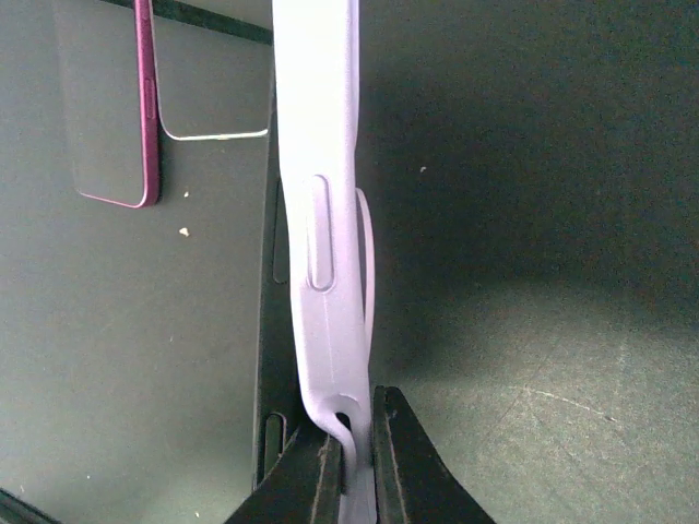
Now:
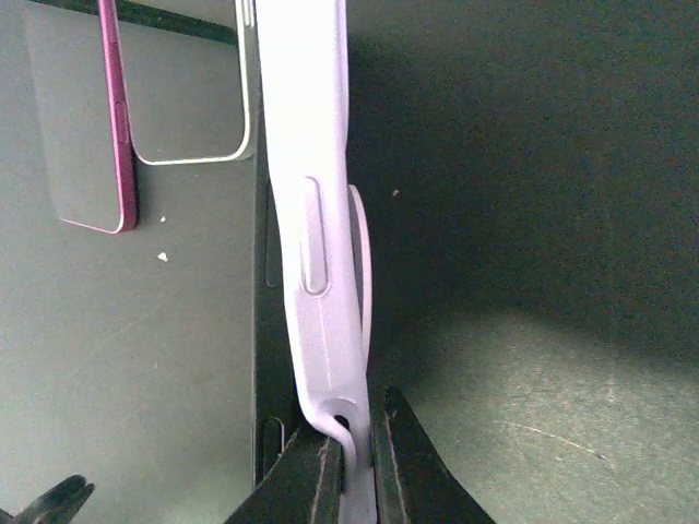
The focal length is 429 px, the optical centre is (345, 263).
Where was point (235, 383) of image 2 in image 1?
[252, 355]
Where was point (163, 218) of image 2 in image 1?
[186, 194]
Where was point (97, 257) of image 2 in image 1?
[116, 232]
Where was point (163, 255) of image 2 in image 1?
[184, 230]
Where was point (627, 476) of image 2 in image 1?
[634, 436]
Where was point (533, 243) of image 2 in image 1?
[553, 216]
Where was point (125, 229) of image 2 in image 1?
[147, 204]
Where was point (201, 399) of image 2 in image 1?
[216, 371]
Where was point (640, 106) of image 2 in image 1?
[660, 87]
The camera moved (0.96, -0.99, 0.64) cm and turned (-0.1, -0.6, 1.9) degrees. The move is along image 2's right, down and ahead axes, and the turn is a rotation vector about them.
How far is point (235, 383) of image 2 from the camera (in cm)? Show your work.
Match in image 1: (252, 355)
Lens distortion: small
Without the rotation = (252, 355) rotated by (0.1, 0.6, -1.9) degrees = (260, 357)
Parallax in y = 357 − 383 = -26 px
Pixels from centre = 357 − 263 = 94 px
Depth = (focal length × move down − pixels from centre × move ahead) / parallax = (429 × (-0.99) − 94 × 0.64) / (-26) = (-424.71 − 60.16) / (-26) = -484.87 / (-26) = 18.6 cm
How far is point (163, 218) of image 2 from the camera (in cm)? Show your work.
Match in image 1: (186, 194)
Lens distortion: small
Without the rotation = (186, 194) rotated by (0.1, 0.6, -1.9) degrees = (189, 199)
Parallax in x = 189 − 163 = 26 px
Pixels from centre = 189 − 345 = -156 px
Depth = (focal length × move right − pixels from centre × move ahead) / parallax = (429 × 0.96 − (-156) × 0.64) / 26 = (411.84 − (-99.84)) / 26 = 511.68 / 26 = 19.7 cm
